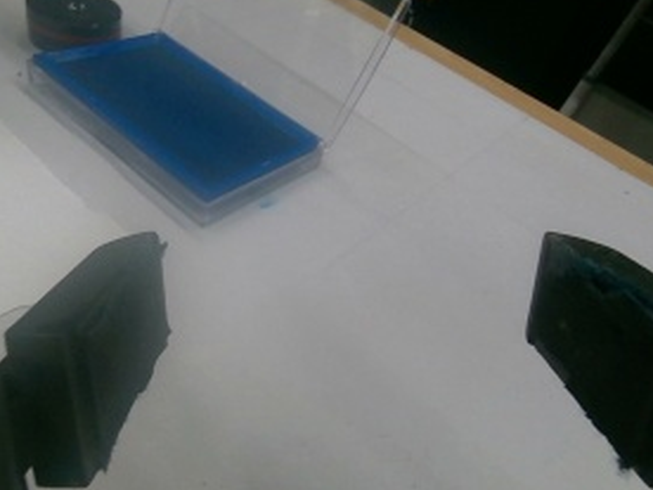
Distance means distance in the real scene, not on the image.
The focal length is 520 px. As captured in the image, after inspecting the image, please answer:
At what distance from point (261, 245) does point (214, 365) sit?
6.6 centimetres

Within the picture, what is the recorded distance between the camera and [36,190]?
21.3cm

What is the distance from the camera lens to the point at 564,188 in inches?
13.82

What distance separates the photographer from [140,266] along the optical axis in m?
0.084

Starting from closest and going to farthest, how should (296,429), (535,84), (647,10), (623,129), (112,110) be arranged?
(296,429), (112,110), (647,10), (623,129), (535,84)

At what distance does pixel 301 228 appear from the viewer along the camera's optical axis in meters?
0.245

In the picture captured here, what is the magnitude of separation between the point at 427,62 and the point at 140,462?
39.7 cm

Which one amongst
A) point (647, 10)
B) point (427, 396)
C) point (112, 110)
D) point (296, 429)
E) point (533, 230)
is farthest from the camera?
point (647, 10)

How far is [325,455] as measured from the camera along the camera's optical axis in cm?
16.8

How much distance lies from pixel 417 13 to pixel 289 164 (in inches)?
74.35

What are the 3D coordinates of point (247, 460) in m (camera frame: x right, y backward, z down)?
(-0.025, -0.159, 0.068)

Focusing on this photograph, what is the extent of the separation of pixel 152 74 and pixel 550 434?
0.259m

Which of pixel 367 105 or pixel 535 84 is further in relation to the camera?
pixel 535 84

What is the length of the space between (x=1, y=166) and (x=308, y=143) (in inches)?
5.67

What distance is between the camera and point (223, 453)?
159mm

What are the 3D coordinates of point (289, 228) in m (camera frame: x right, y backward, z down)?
(-0.018, -0.242, -0.008)

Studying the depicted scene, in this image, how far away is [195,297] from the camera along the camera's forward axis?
19.9cm

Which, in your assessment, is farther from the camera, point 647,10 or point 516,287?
point 647,10

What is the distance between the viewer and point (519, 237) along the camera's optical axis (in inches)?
11.50

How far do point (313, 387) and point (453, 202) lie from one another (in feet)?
0.516

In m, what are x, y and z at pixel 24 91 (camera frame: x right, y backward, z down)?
(-0.156, -0.259, -0.080)

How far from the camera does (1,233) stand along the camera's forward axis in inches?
7.57

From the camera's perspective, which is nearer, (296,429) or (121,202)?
(296,429)
